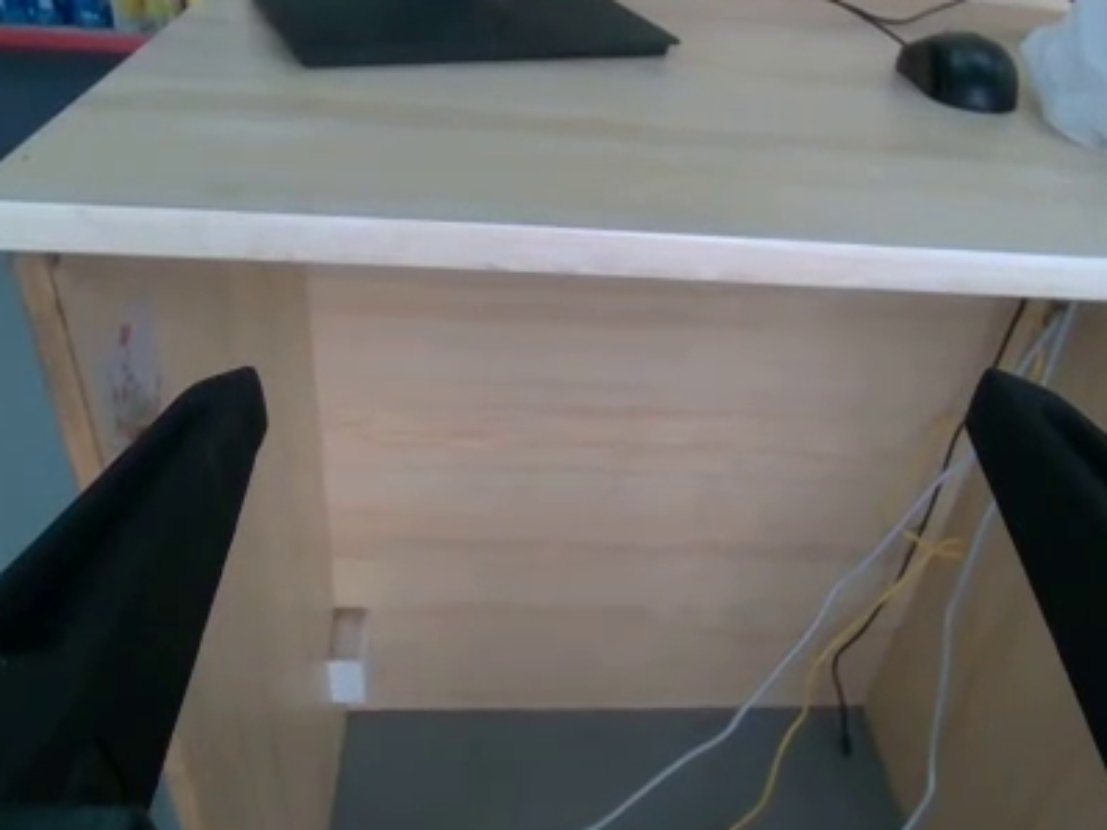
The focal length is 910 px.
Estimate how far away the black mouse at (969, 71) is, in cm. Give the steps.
Real size ≈ 7.0 cm
Edge pixels: (897, 59), (1017, 79)
Size in pixels = sqrt((1017 - 897)^2 + (79 - 59)^2) = 122 px
Distance from the camera = focal length * real size / size in pixels = 910 * 7.0 / 122 = 52.2 cm
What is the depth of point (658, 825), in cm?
117.5
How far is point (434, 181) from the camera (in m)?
0.341
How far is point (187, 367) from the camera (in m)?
0.513
